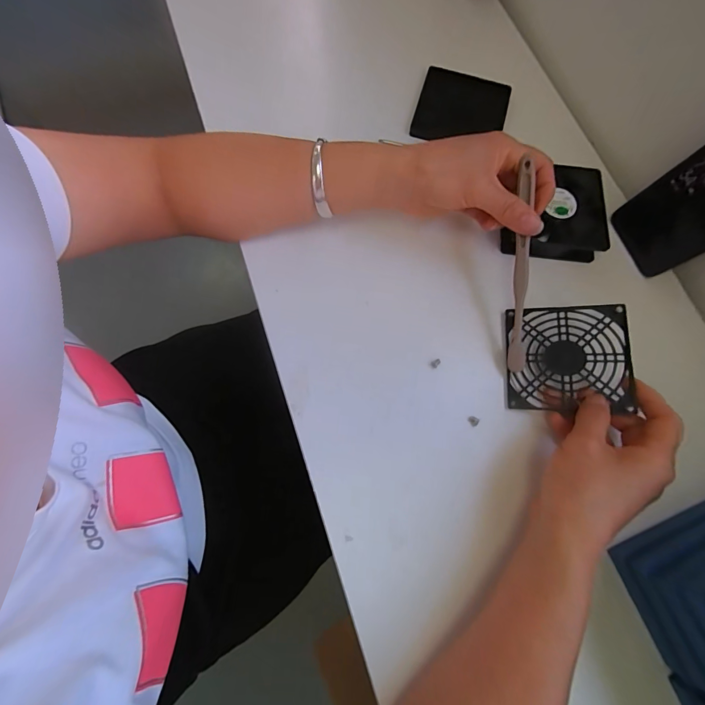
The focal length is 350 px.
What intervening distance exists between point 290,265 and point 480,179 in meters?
0.178

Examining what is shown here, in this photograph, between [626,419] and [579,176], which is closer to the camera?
[626,419]

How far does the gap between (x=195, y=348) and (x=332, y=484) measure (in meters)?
0.359

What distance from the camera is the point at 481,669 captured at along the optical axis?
0.696 ft

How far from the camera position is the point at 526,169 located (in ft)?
0.914

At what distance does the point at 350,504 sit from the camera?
0.916ft

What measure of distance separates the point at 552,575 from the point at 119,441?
0.306 m

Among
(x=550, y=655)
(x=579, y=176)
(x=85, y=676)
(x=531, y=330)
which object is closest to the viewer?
(x=85, y=676)

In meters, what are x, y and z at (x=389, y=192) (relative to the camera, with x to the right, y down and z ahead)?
(0.031, -0.134, 0.289)

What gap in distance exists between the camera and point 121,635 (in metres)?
0.193

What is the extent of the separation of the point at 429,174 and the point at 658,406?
0.247 m

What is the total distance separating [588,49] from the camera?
52.8cm

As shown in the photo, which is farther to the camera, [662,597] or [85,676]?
[662,597]

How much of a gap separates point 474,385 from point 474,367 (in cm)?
1.7

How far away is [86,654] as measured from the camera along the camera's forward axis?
0.574ft

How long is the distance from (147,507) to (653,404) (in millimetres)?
389

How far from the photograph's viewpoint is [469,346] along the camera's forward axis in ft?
1.027

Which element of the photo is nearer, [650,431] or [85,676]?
[85,676]

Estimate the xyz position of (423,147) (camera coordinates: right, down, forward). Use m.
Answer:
(0.056, -0.161, 0.272)

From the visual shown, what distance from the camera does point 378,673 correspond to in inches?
9.35

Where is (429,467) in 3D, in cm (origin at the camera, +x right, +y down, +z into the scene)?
(6.4, 9.7, 29.1)

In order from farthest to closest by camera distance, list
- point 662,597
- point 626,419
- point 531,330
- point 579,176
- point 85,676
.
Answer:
1. point 579,176
2. point 531,330
3. point 626,419
4. point 662,597
5. point 85,676

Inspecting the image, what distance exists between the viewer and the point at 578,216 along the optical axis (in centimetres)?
33.1
